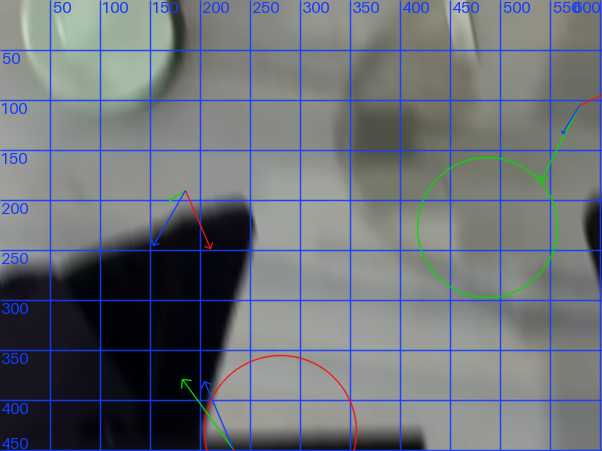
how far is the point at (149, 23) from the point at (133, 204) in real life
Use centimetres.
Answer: roughly 10.1 cm
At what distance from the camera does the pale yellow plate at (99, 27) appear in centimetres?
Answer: roughly 39.5 cm
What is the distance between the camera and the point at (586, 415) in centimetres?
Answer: roughly 40.2 cm
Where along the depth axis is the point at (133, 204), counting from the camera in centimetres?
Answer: roughly 42.4 cm
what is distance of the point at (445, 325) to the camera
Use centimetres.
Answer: roughly 40.5 cm
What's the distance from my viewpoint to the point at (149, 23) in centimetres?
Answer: roughly 38.5 cm
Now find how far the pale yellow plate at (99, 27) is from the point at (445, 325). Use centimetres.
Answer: roughly 24.2 cm
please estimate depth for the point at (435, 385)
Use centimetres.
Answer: roughly 41.6 cm
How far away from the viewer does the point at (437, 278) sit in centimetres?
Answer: roughly 39.8 cm
